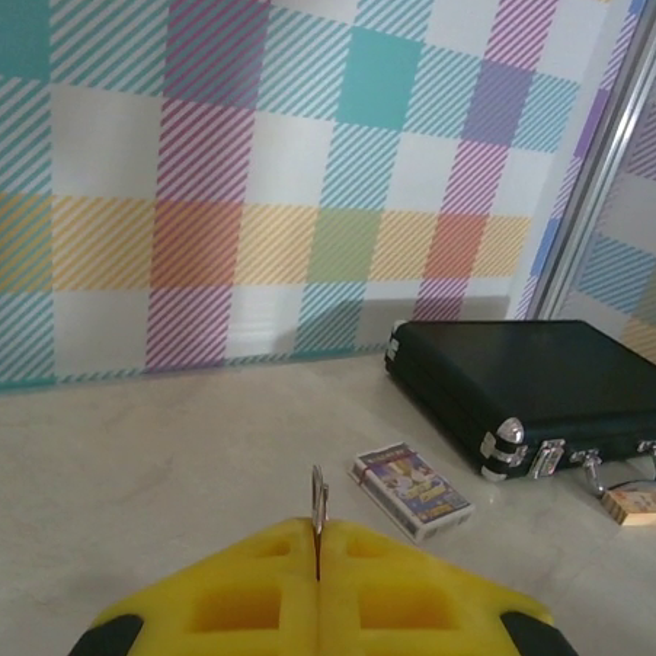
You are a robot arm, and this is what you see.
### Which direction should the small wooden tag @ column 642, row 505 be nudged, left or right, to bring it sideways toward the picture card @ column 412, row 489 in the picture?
left

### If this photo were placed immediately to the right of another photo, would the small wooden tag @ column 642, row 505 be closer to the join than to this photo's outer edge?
no

